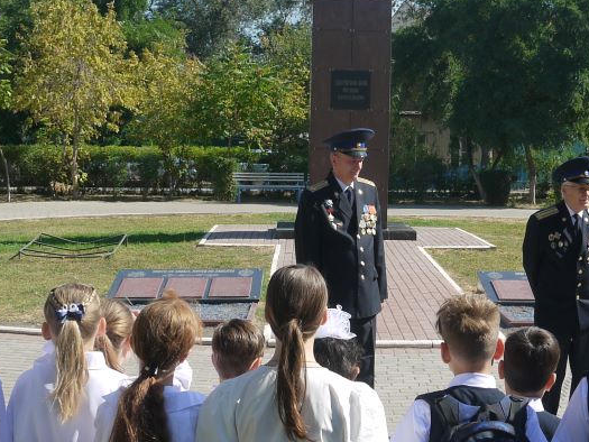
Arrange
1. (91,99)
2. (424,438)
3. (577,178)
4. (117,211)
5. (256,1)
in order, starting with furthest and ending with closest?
(256,1) > (91,99) > (117,211) > (577,178) > (424,438)

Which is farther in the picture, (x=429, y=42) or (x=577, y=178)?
(x=429, y=42)

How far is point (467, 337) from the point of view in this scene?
328 centimetres

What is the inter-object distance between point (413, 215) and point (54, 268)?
37.2 feet

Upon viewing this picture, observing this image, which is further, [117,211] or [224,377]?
[117,211]

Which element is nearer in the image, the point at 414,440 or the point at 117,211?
the point at 414,440

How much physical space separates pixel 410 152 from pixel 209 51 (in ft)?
113

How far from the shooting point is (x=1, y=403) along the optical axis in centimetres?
342

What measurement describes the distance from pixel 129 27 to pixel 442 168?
23.2 m

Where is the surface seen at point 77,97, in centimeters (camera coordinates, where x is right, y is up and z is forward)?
(-597, 350, 2974)

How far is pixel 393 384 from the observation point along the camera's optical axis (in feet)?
27.7

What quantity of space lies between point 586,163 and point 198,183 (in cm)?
2491

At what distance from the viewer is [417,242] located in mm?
17667

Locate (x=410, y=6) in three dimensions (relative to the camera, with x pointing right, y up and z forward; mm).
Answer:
(5041, 9426, 44673)

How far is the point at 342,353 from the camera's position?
11.6ft

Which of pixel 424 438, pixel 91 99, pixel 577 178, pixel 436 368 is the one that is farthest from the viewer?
pixel 91 99

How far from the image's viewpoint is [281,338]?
3125 millimetres

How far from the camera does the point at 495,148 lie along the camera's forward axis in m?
29.0

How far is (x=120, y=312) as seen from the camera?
159 inches

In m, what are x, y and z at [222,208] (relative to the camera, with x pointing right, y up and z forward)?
(-1.77, 0.35, 26.67)

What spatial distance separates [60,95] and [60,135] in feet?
6.97

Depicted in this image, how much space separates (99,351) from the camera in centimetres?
372

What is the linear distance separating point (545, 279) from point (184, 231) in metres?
13.5
